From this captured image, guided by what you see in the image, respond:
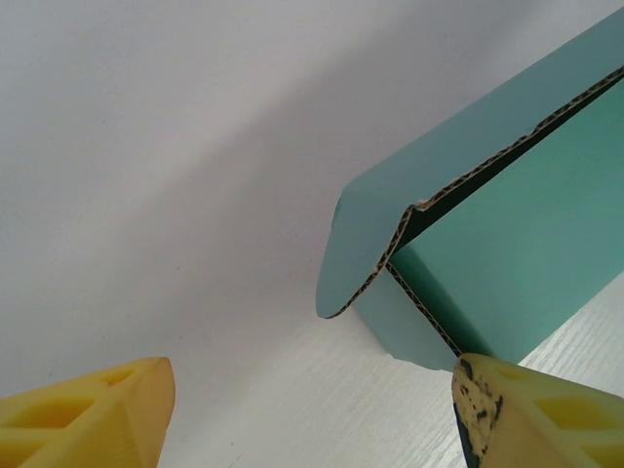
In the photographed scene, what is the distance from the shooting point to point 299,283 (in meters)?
0.196

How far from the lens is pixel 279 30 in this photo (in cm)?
22.5

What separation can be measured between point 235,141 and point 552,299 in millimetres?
168

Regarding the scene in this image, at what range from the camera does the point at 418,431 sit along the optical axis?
0.183 m

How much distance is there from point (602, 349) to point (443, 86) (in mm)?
164

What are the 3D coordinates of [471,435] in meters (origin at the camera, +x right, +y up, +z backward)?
(0.036, -0.044, -0.084)

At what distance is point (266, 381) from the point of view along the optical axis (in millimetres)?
186

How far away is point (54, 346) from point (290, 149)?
0.155 m

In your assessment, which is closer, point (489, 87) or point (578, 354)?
point (578, 354)

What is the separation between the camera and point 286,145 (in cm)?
21.1

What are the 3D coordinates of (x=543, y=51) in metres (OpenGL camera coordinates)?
(0.142, 0.110, -0.228)

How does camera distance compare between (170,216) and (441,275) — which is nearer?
(441,275)

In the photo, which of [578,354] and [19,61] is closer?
[578,354]

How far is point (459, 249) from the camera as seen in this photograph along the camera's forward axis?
0.091 m

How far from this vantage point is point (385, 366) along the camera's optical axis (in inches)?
7.43

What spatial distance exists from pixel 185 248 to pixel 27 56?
5.79 inches

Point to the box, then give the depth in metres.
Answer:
(507, 244), 0.093 metres

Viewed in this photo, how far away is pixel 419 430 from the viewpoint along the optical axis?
183 mm
